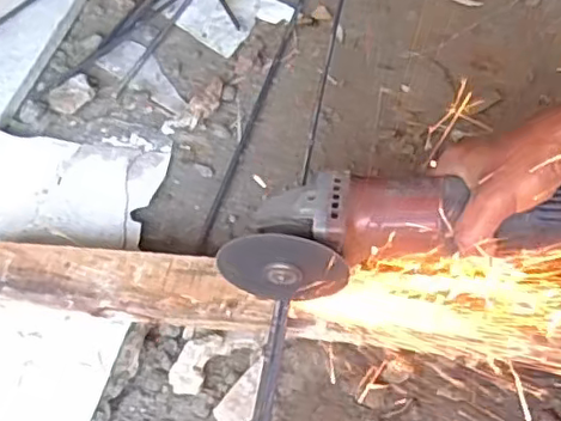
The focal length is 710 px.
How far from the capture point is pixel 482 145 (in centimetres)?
51.3

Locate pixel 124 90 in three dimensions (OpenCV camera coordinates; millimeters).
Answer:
(-195, -151, 891)

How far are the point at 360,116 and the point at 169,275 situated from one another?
12.68 inches

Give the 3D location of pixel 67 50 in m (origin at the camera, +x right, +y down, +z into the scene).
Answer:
(-0.283, -0.212, 0.944)

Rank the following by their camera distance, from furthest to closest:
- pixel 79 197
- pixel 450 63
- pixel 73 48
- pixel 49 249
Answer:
pixel 73 48
pixel 450 63
pixel 79 197
pixel 49 249

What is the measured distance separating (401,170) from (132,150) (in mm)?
310

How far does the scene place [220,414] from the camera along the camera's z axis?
0.62 meters

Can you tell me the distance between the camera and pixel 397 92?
839 millimetres

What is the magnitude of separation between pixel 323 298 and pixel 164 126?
0.36m

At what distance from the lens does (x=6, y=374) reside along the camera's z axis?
2.091 ft

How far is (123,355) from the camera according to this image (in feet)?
2.09

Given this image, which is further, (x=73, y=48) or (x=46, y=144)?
(x=73, y=48)

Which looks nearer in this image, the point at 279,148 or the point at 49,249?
the point at 49,249

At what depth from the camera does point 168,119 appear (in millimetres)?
848

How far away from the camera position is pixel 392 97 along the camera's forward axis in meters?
0.83

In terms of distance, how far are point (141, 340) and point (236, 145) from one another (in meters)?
0.27

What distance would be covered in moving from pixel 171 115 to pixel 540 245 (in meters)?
0.49

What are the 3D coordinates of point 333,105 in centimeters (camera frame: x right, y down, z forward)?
(6.2, -12.4, 83.4)

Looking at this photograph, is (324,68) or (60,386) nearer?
(60,386)

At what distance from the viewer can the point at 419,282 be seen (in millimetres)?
564

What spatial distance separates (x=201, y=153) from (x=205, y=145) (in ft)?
0.04

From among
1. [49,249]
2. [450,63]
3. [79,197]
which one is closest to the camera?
[49,249]

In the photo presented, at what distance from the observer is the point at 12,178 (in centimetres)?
79.0
